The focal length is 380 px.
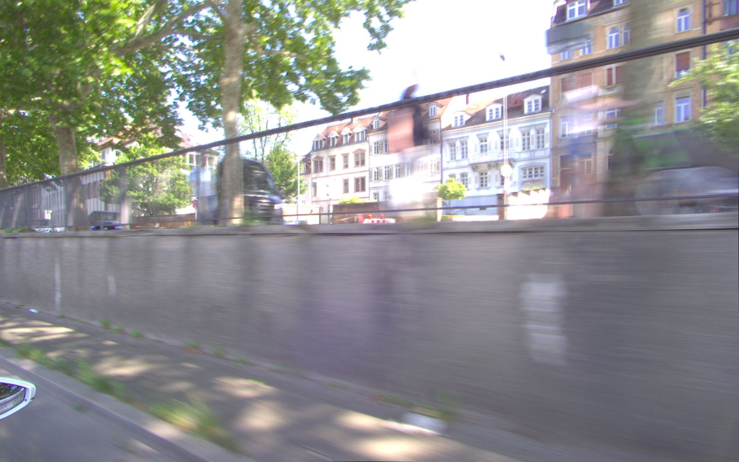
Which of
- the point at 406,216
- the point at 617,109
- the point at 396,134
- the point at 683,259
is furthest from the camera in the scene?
the point at 406,216

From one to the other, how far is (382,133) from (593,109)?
64.0 inches

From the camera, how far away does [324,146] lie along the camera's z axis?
3.70 metres

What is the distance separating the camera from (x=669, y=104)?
2310 mm

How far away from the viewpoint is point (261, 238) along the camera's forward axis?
3.96 meters

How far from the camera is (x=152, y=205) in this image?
17.7ft

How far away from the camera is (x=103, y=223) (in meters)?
6.18

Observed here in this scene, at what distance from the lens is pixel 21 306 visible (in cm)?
753

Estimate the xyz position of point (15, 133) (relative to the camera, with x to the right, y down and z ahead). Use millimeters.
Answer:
(-17782, -5069, 18968)

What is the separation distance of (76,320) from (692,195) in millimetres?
8212

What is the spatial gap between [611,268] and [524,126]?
3.62 feet

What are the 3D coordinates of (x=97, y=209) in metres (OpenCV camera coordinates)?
(-4.61, -0.46, 6.39)

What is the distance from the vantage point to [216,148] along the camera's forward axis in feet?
15.2

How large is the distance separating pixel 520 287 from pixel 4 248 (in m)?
10.8

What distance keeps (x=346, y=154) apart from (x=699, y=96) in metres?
2.56

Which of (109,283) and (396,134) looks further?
(109,283)

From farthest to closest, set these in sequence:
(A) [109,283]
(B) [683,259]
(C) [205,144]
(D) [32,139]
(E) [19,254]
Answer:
(D) [32,139] > (E) [19,254] > (A) [109,283] > (C) [205,144] > (B) [683,259]

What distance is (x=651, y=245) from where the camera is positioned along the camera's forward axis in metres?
2.22

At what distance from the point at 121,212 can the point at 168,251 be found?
164 cm

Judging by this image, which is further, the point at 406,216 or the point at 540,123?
the point at 406,216

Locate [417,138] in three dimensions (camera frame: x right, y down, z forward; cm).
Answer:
(49, -100, 392)

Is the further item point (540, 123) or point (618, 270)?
point (540, 123)

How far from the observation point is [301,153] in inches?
151
